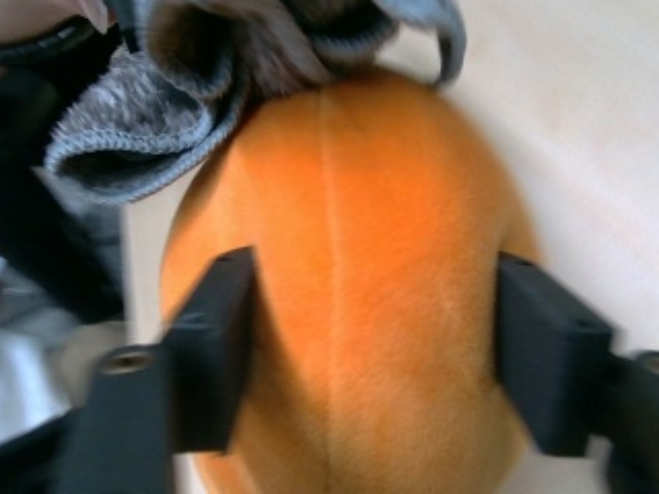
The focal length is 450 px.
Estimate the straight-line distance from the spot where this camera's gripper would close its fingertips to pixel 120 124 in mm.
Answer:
72

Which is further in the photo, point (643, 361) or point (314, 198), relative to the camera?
point (314, 198)

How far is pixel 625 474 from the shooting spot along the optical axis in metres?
0.064

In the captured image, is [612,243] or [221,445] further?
[612,243]

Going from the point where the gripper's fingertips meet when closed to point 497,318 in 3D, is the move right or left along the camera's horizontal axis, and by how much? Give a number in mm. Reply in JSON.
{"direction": "right", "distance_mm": 25}

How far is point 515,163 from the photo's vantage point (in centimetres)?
22.1

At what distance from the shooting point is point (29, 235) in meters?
0.414

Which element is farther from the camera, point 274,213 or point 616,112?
point 616,112

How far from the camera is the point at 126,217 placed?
28.4 centimetres

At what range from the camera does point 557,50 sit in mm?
260

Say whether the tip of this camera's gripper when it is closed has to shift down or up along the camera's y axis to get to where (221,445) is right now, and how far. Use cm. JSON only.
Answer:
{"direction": "down", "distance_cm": 2.6}

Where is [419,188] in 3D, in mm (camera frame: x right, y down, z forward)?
(18, -12, 90)

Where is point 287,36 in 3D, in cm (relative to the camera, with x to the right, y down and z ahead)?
(-0.9, -4.7, 9.9)

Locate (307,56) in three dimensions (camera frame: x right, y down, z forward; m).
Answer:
(-0.005, -0.043, 0.100)

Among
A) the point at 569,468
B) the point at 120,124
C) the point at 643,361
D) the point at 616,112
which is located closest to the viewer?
the point at 643,361

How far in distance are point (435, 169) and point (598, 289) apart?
120mm

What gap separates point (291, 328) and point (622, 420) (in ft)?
0.173

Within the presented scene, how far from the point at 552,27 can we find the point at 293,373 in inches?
11.30

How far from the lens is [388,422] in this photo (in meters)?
0.077

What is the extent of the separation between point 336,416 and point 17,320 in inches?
57.18

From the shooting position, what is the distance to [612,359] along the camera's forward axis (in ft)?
0.225

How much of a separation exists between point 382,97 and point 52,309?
4.486ft

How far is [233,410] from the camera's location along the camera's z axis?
7.7 centimetres

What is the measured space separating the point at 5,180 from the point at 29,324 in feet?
3.440

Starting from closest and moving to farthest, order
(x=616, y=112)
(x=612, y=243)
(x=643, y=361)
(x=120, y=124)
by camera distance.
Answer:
(x=643, y=361) → (x=120, y=124) → (x=612, y=243) → (x=616, y=112)

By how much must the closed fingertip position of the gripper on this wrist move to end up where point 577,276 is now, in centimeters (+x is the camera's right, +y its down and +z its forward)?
(9.1, 0.5, 6.6)

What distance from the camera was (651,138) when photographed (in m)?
0.207
